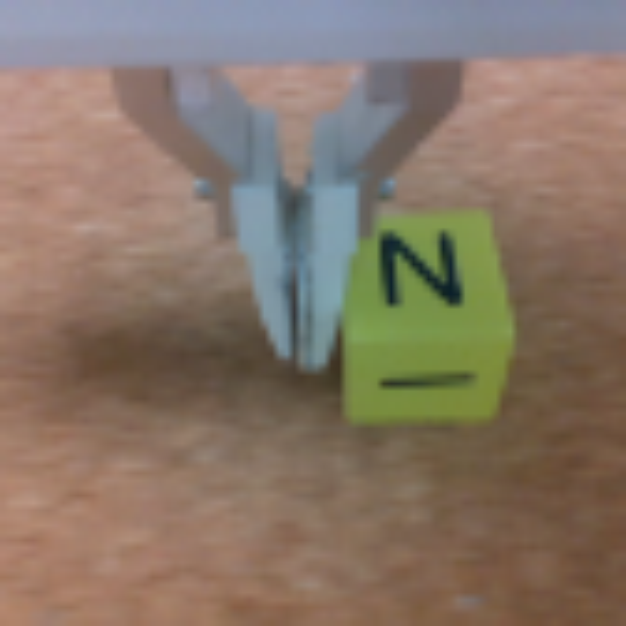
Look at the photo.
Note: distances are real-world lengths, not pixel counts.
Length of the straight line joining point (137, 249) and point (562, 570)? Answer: 132 millimeters
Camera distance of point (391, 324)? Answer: 175 millimeters
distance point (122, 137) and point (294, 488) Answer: 126 millimeters
